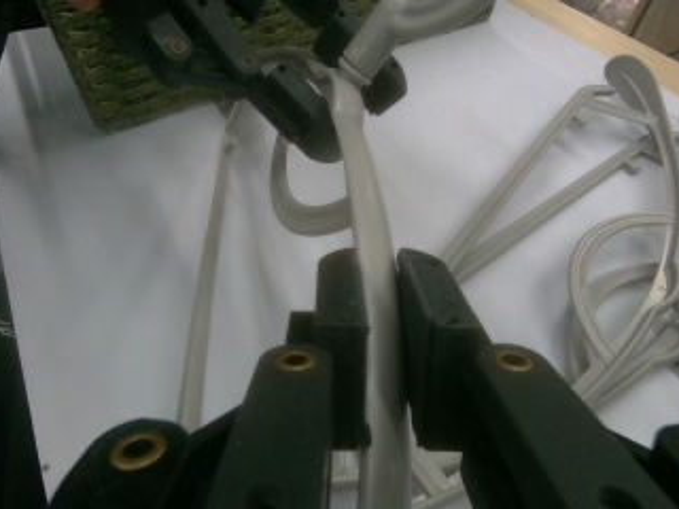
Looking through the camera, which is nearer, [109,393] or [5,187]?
[109,393]

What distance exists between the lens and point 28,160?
310mm

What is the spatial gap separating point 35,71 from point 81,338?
0.268 meters

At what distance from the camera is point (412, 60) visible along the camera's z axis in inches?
15.78

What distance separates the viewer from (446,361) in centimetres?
7.5

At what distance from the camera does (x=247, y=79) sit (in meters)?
0.162

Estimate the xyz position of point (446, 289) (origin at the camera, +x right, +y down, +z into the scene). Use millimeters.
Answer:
(20, 7, 86)

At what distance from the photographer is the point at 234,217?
0.284 metres

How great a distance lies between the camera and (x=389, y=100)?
190 millimetres

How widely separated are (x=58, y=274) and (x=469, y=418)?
10.04 inches

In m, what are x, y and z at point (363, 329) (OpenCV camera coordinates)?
(0.004, 0.012, 0.075)

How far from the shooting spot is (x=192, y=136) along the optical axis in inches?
12.94

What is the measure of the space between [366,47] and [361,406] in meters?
0.127

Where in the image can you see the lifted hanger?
(359, 181)

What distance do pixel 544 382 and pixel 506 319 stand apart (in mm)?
190

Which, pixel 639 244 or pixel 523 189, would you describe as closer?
pixel 639 244

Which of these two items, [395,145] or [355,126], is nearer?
[355,126]

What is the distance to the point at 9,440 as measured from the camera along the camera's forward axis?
0.259 metres
